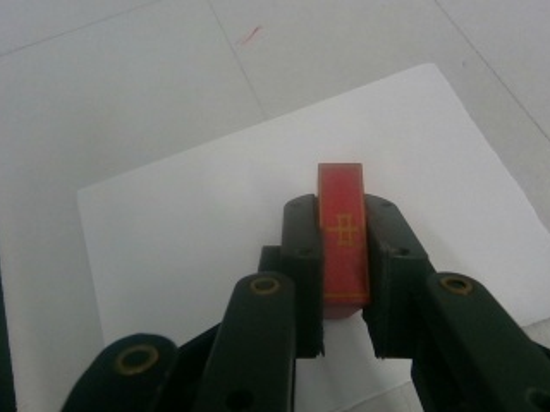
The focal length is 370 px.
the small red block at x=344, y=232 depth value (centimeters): 8.9
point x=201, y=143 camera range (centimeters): 14.6
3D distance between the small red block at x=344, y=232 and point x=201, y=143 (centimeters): 7.9
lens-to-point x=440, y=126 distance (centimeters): 13.6
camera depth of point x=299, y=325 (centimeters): 7.7
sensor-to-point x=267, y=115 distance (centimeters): 14.8
